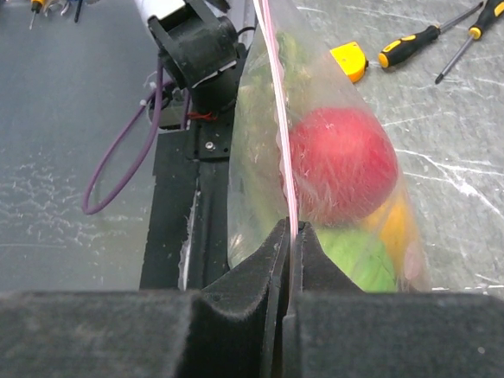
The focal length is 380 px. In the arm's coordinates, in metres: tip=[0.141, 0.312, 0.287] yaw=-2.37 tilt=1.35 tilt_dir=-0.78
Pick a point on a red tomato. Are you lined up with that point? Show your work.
Red tomato: pixel (344, 157)
Going straight down, the gripper lands at: (330, 320)
Offset right in the image ~ 0.021 m
Offset up in the image ~ 0.059 m
Image right, in the arm's axes = (cos(yaw), sin(yaw)) = (cos(-2.37), sin(-2.37)) = (-0.717, -0.697)
Image up, in the arm's axes = (-sin(yaw), cos(yaw)) = (0.697, -0.717)
Move = offset right * image right + offset up * image up = 0.021 * (-0.717, -0.697) + 0.059 * (0.697, -0.717) = (0.026, -0.057) m
New position = tip + move = (0.141, 0.312) + (0.026, -0.057) = (0.167, 0.255) m
Length of the move = sqrt(0.026**2 + (-0.057)**2) = 0.063 m
Lined up (within 0.02 m)? 0.063 >= 0.02, so no
